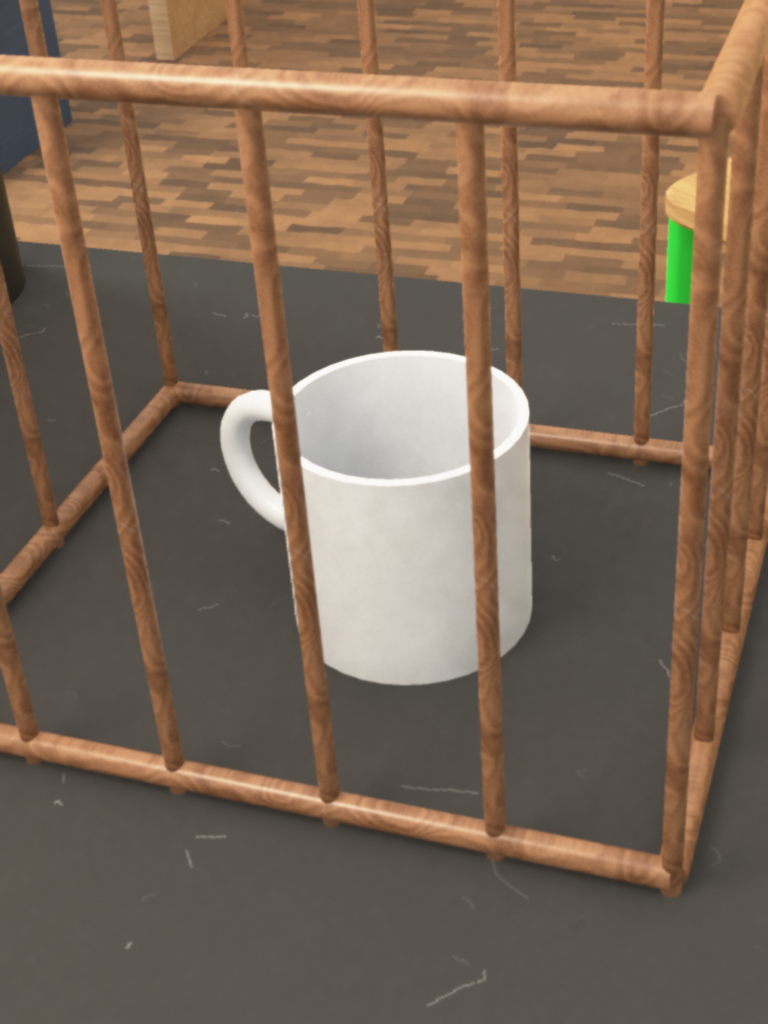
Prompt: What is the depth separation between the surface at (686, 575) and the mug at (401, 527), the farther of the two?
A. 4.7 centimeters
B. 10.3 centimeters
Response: B.

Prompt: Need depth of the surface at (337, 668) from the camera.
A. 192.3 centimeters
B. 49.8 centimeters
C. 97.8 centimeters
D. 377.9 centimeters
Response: B.

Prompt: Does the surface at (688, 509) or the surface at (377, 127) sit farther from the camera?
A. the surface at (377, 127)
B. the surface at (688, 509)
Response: A.

